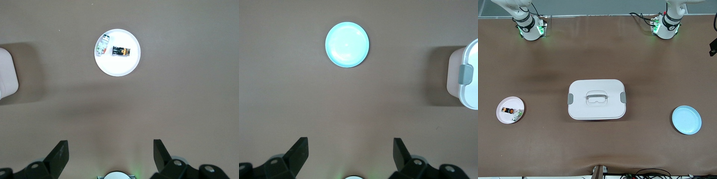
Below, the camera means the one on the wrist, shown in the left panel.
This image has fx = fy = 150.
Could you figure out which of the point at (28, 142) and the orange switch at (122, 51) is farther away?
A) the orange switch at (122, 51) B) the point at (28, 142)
B
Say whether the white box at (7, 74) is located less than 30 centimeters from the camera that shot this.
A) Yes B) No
B
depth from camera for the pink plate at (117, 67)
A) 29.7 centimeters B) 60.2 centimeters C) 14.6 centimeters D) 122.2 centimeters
B
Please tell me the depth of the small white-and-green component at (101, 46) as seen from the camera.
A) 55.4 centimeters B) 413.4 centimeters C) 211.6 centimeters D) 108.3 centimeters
A
